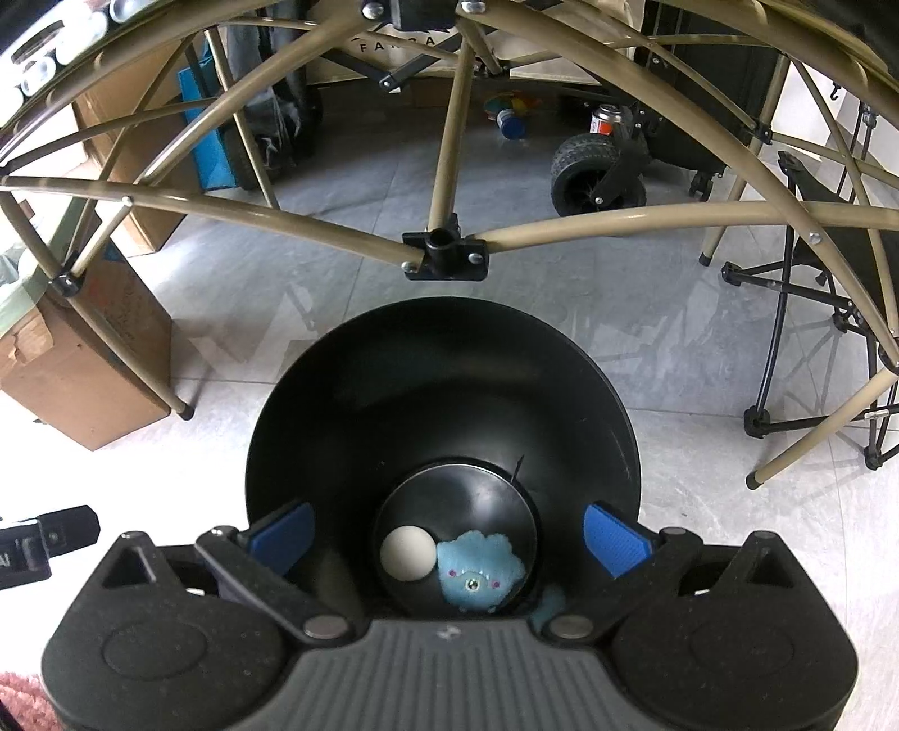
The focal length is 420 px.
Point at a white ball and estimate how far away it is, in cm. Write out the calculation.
Location: (409, 553)
Edges: (378, 553), (436, 553)
Size in the image = 436 - 378 = 58 px
Physical size: about 6.2 cm
Distance = focal length * physical size / size in the image = 420 * 6.2 / 58 = 44.9 cm
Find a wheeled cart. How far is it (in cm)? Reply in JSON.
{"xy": [596, 169], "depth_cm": 57.2}
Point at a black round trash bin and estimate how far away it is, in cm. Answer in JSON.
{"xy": [444, 394], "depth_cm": 34.2}
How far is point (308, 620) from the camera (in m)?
0.057
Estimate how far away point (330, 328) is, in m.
0.611
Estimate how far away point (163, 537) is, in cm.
46.5
